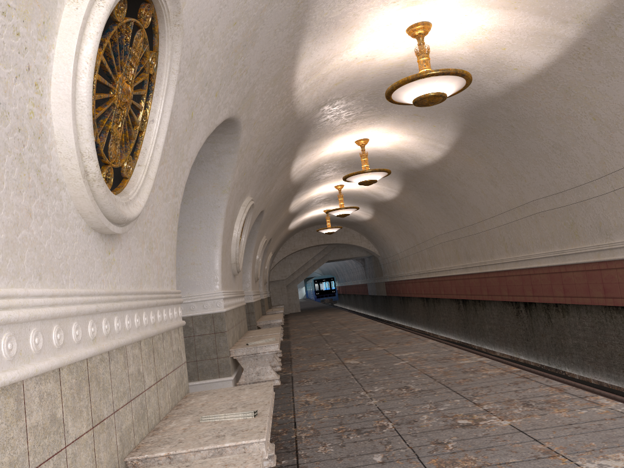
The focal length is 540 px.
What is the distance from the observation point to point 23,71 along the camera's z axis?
1616 millimetres

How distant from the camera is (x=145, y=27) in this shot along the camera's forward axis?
2456 millimetres

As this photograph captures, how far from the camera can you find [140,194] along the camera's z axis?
8.76ft

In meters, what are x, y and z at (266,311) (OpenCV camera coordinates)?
(-1.63, 2.76, 19.36)

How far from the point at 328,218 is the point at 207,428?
18.1m

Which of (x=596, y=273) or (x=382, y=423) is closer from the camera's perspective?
(x=382, y=423)

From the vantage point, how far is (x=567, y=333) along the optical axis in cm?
968

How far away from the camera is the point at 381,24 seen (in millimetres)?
6060

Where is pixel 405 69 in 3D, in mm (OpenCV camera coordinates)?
(1322, -2330, 7638)

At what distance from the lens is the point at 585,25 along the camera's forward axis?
582 centimetres

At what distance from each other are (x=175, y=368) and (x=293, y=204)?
12.2 meters

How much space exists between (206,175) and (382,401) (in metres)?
3.15

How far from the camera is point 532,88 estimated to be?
24.3 ft

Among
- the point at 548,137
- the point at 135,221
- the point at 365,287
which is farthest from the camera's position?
the point at 365,287

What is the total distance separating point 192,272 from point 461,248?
9.44m

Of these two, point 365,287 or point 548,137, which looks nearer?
point 548,137

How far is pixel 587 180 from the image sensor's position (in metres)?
8.00

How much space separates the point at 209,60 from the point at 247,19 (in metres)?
0.50

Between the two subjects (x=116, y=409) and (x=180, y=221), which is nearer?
(x=116, y=409)

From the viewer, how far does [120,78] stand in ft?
7.60

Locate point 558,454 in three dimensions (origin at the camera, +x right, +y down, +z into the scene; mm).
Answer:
(1419, 1268, 3110)

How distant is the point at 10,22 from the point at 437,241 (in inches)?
605

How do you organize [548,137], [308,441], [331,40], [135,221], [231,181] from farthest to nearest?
[548,137] > [231,181] > [331,40] > [308,441] > [135,221]
